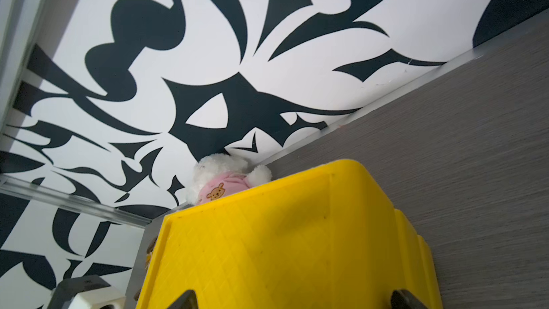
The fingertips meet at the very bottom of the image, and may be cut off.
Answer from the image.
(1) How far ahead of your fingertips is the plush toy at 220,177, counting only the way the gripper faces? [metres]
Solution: Approximately 0.354 metres
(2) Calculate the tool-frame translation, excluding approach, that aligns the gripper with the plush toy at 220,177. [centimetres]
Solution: Left: 17.3 centimetres; down: 12.9 centimetres
